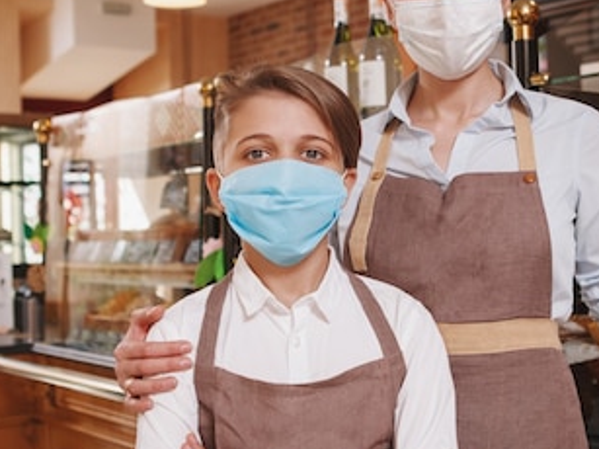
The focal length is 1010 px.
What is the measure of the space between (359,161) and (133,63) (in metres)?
8.52

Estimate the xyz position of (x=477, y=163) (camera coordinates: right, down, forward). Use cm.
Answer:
(25, -9, 141)

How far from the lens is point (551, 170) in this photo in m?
1.38

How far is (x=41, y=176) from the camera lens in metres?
4.30

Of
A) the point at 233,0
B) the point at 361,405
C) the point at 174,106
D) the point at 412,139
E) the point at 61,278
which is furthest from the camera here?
the point at 233,0

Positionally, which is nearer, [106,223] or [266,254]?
[266,254]

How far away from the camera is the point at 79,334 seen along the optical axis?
3943 millimetres

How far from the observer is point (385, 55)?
264 cm

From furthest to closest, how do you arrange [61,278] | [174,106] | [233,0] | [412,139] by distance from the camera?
[233,0] > [61,278] > [174,106] > [412,139]

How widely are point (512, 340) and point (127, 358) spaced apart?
1.67 ft

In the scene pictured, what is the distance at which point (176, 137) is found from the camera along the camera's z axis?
11.4 feet

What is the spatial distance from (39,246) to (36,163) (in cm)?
118

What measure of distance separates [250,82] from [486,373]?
50 cm

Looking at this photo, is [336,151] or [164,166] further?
[164,166]

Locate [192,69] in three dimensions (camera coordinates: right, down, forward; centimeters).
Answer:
(-108, -158, 1043)

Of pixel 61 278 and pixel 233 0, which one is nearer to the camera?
pixel 61 278

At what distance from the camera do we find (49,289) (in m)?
4.20

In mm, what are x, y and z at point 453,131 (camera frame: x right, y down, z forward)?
(224, -135, 1454)

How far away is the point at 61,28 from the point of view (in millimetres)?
9285

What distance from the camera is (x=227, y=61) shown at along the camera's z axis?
1052cm

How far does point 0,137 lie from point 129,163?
1.76 m

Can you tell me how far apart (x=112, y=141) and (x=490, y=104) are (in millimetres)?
2586

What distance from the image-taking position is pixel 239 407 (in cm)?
123
